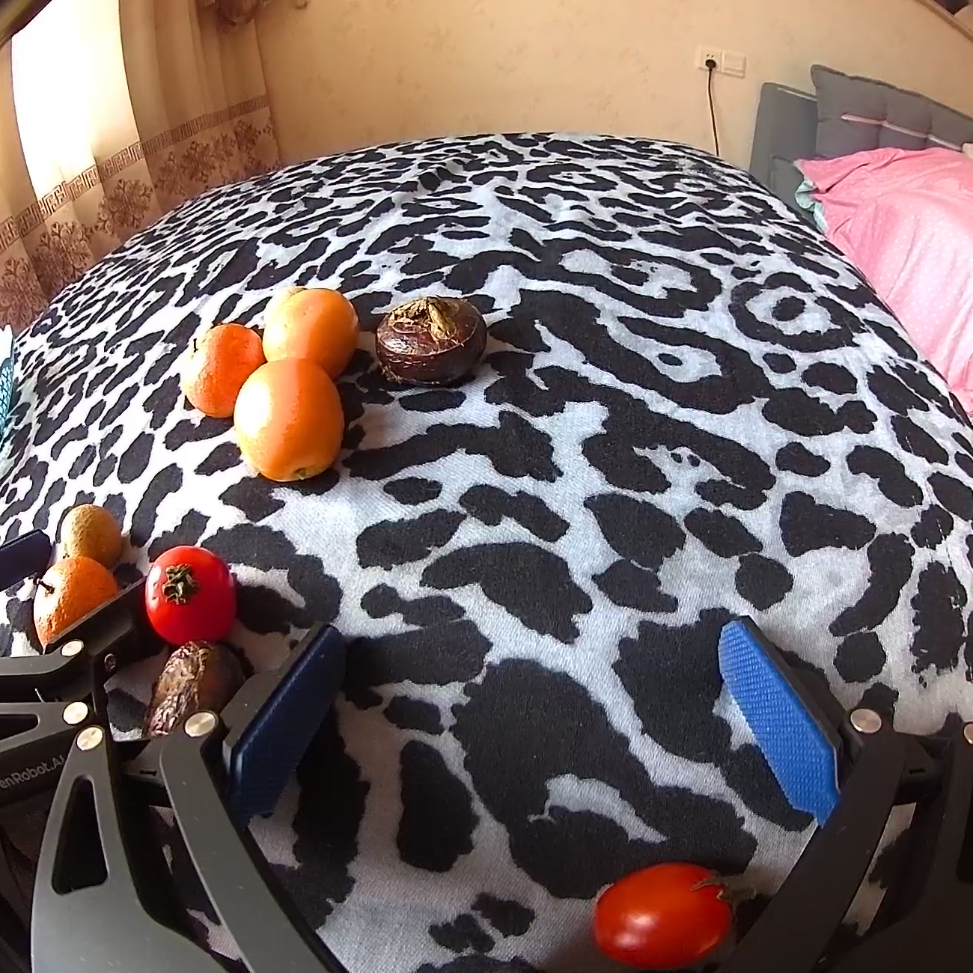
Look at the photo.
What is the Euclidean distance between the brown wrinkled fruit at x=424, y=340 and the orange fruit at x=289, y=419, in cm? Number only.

5.3

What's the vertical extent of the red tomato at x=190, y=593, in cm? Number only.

2.6

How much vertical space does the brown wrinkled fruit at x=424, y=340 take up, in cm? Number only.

2.3

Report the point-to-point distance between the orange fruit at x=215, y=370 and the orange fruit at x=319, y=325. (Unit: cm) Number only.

4.6

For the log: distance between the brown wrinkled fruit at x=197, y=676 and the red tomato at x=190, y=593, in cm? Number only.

2.2

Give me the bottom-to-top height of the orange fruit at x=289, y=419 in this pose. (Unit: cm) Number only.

3.0

